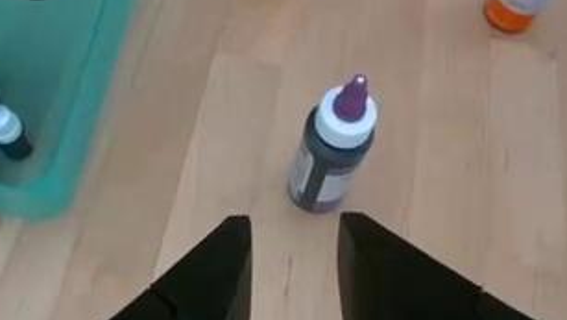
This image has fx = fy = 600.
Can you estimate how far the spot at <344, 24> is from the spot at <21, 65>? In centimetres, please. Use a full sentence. The distance from the spot at <21, 65> to the spot at <344, 24> is 22.3 cm.
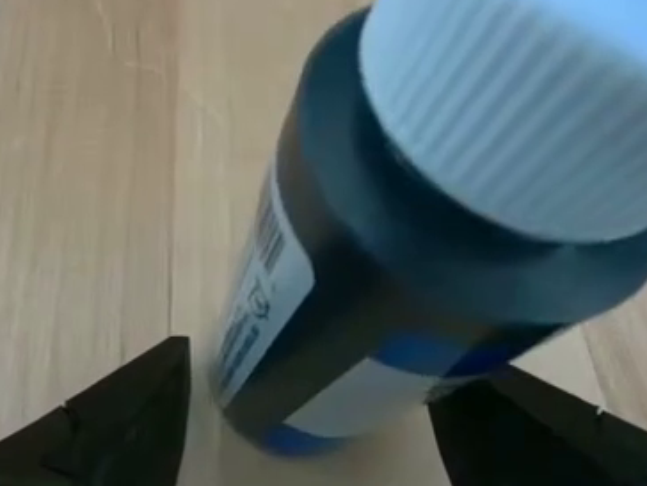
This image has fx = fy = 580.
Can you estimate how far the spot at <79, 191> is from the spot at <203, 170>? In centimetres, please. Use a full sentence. The distance from the spot at <203, 170> to the spot at <79, 191> is 3.0 cm.
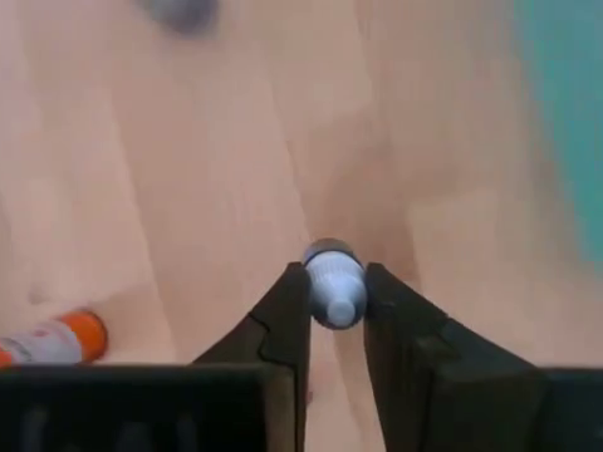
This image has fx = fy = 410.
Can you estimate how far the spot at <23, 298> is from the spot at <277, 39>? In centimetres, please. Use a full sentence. The distance from the spot at <277, 39> to the spot at <23, 298> is 22.2 cm.
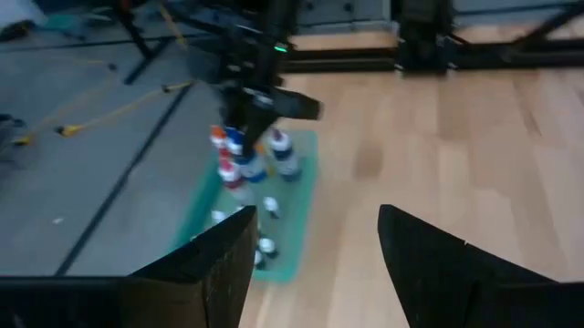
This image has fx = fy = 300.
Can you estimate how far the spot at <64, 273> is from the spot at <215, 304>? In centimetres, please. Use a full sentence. The distance from the spot at <215, 304> to the spot at <64, 273> is 194.2 cm.
